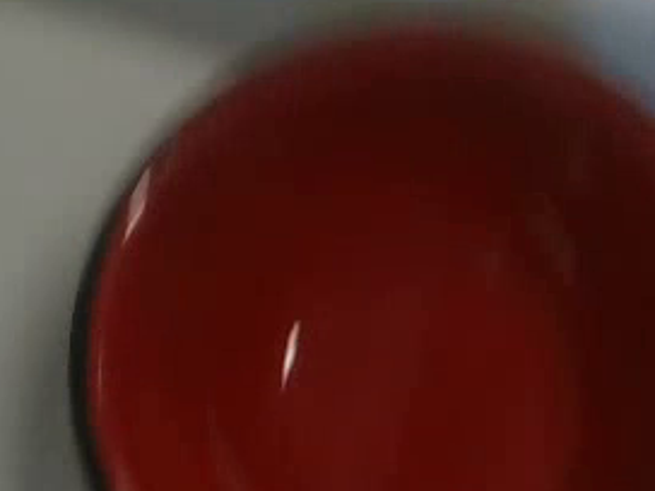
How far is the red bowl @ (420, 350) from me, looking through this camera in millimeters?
374 millimeters
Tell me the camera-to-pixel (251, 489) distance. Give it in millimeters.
359 millimeters
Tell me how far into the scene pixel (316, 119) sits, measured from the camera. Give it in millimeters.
365 millimeters
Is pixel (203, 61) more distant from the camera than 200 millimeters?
yes
